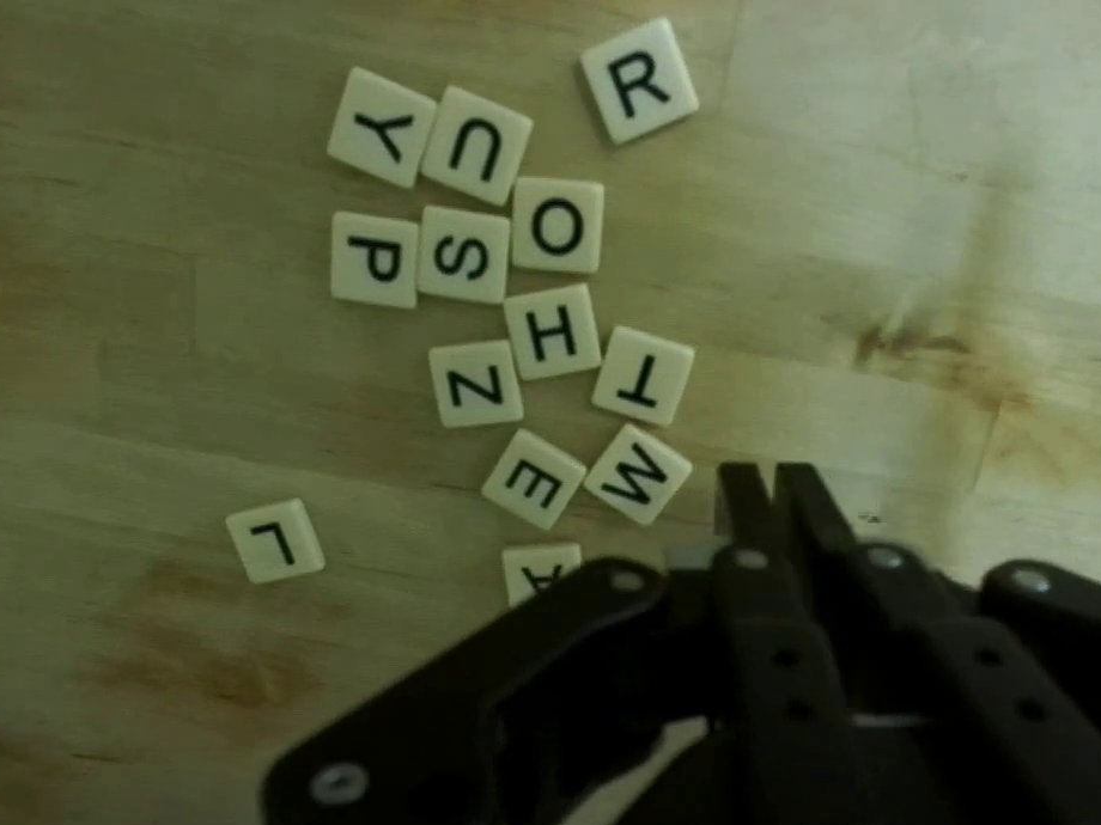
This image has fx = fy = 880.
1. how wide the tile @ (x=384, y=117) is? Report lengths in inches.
That'd be about 0.7in.
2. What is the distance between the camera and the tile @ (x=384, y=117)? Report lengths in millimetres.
It's 179mm away.
